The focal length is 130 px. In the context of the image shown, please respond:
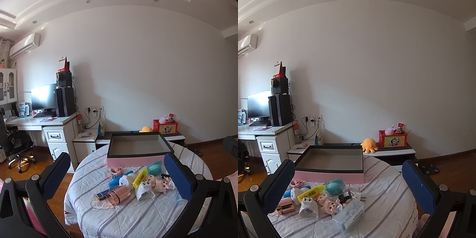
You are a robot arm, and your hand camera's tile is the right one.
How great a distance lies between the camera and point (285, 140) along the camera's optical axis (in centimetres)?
130.8

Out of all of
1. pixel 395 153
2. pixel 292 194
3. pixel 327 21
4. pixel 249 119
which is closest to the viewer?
pixel 292 194

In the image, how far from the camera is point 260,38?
1424 mm

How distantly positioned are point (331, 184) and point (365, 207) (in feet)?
0.440

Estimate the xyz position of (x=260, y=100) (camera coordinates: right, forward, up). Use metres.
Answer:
(-1.362, 1.432, 0.281)

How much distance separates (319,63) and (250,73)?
1284 millimetres

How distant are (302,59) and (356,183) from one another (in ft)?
5.572

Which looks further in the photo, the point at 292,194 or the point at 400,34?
the point at 400,34

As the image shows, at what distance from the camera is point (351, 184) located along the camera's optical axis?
41.9cm

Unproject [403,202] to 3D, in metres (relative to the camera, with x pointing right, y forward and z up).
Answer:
(0.144, 0.309, -0.247)

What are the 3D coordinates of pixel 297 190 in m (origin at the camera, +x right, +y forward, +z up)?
(-0.175, 0.312, -0.214)

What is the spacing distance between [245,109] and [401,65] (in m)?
2.583

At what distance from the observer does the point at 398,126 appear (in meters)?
1.650

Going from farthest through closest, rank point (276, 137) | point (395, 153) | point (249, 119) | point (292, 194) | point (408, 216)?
point (249, 119), point (395, 153), point (276, 137), point (292, 194), point (408, 216)

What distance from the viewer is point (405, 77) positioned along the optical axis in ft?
5.160

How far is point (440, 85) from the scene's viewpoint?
1584mm

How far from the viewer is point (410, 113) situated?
1.642 m

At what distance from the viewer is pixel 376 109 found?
1631 mm

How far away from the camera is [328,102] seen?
63.48 inches

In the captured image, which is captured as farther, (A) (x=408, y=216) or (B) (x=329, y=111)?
(B) (x=329, y=111)

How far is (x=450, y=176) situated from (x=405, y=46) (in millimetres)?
1893

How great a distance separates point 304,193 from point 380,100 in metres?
1.460

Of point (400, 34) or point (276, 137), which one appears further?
point (400, 34)
